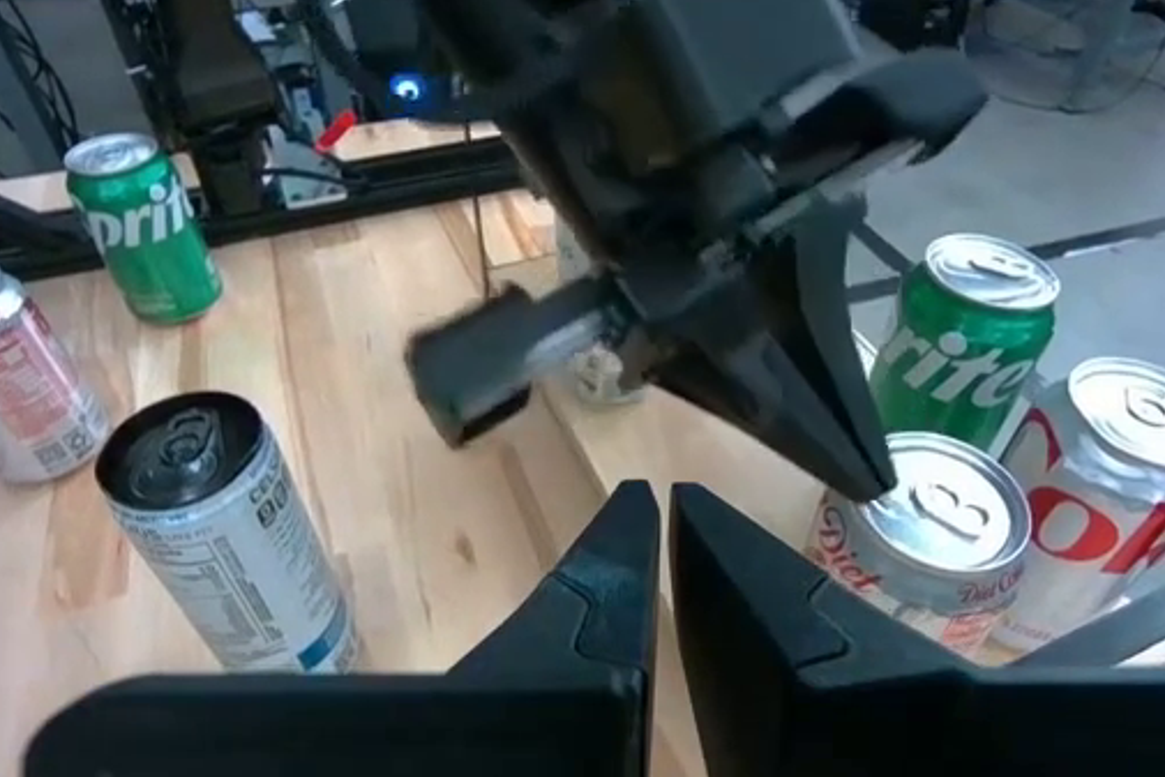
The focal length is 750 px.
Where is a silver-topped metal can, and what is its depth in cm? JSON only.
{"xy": [208, 510], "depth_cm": 24.7}
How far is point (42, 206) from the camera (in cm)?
67.2
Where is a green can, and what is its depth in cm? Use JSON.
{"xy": [128, 190], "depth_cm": 47.9}
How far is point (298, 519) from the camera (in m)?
0.291
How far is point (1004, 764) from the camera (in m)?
0.036
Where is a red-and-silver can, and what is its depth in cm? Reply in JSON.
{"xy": [1122, 448], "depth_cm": 24.7}
